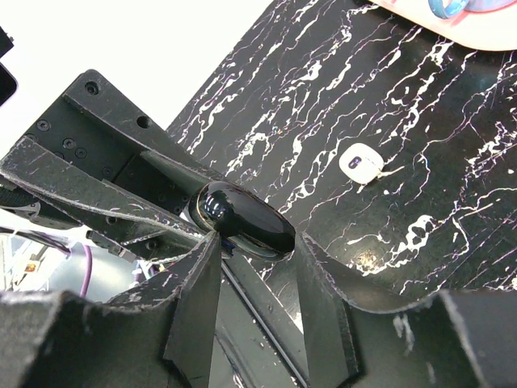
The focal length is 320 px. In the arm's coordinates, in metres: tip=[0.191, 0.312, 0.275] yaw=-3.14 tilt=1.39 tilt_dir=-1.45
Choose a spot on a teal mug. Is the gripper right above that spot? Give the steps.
Teal mug: pixel (444, 12)
Spot straight below the gripper: (257, 238)
Offset right in the picture ≈ 0.139 m
Offset up in the picture ≈ 0.306 m
Picture right, in the arm's axes = (cos(yaw), sin(yaw)) = (cos(-3.14), sin(-3.14)) = (-1.000, -0.002)
Picture up, in the arm's axes = (-sin(yaw), cos(yaw)) = (0.002, -1.000)
Move = offset right × picture right + offset up × picture up = 0.139 × (-1.000, -0.002) + 0.306 × (0.002, -1.000) = (-0.138, -0.306) m
Target = tip + move = (0.191, 0.312) + (-0.138, -0.306) = (0.053, 0.006) m
Distance to move = √((-0.138)² + (-0.306)²) = 0.336 m
Lined up (within 0.02 m)? 0.336 ≥ 0.02, so no
